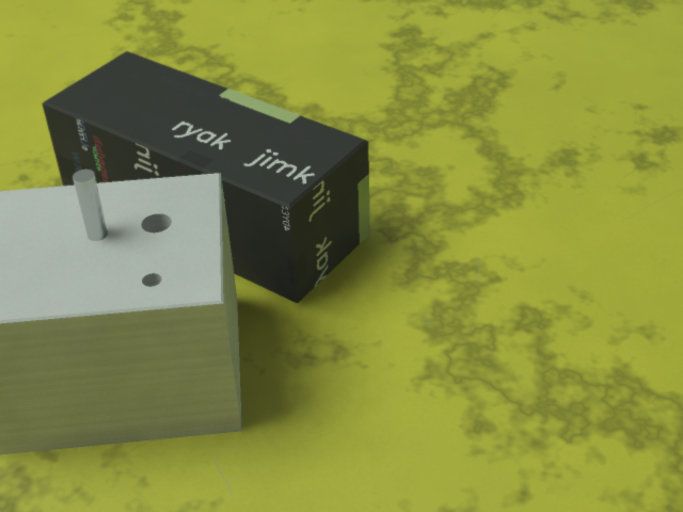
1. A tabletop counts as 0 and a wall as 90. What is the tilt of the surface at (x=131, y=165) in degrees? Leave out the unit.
90
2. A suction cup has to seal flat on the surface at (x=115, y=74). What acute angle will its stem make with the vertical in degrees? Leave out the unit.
0
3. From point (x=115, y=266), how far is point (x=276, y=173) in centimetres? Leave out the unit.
6
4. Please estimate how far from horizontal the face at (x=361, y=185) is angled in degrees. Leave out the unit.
90
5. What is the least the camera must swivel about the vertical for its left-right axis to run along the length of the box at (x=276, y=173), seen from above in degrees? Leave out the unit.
35
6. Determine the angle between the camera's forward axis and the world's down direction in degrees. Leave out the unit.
49
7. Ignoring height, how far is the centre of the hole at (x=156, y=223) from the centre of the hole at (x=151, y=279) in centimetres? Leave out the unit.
2
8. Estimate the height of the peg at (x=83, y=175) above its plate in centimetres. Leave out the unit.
2
